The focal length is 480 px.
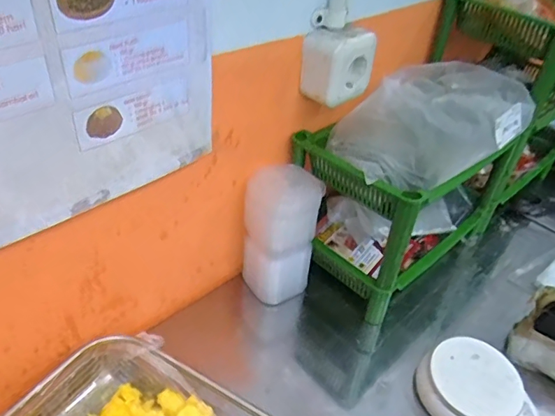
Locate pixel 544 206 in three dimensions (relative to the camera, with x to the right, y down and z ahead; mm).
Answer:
(488, -2, 881)

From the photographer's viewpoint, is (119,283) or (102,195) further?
(119,283)

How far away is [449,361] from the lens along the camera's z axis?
0.578 metres

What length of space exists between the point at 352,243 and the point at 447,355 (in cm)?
20.5

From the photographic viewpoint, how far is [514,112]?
0.606 metres

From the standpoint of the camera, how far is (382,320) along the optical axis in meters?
0.653

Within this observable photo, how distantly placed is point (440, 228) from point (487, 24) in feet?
1.128

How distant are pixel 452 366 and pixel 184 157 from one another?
396 millimetres

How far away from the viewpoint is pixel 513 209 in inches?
34.47

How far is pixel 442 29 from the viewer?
79.6 cm

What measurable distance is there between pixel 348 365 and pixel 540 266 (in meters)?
0.333

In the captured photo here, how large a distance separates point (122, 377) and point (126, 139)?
267mm

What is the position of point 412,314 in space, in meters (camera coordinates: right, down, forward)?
(0.190, 0.150, 0.679)

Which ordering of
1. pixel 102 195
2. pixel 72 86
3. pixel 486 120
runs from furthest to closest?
pixel 486 120 > pixel 102 195 > pixel 72 86

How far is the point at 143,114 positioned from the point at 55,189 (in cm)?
10.4

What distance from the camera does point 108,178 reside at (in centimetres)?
45.6

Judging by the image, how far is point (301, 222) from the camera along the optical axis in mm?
599

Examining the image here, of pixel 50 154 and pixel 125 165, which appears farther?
pixel 125 165

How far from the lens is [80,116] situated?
1.332 feet

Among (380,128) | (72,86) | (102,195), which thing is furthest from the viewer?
(380,128)

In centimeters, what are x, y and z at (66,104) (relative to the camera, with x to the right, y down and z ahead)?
(-17.0, -8.4, 39.1)

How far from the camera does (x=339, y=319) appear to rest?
72.6cm

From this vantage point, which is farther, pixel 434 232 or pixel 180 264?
pixel 434 232
